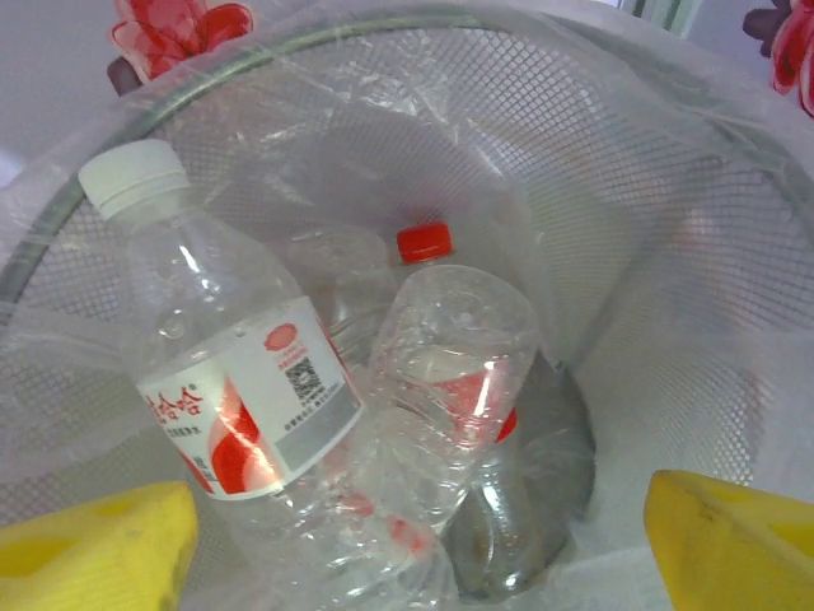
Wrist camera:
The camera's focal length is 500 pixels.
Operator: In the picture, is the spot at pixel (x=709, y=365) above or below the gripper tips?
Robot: above
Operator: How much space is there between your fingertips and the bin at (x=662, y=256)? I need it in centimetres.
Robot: 16.7 centimetres
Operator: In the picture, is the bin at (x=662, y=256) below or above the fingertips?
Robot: above
